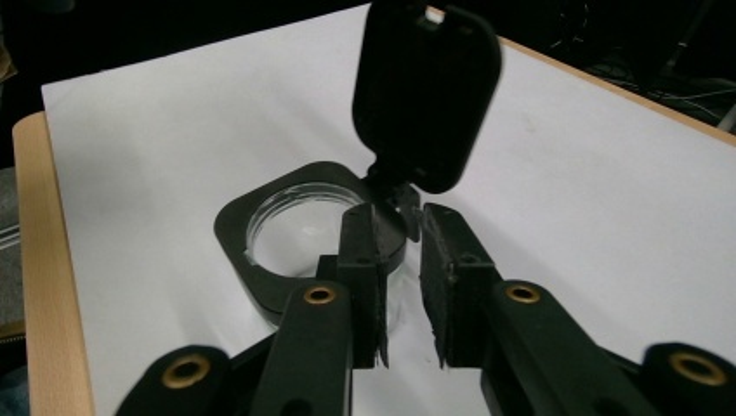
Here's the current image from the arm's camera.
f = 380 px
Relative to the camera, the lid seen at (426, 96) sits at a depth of 15.9 centimeters.
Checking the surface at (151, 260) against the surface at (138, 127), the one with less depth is the surface at (151, 260).
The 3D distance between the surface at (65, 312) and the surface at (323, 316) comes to 25.6 centimeters.
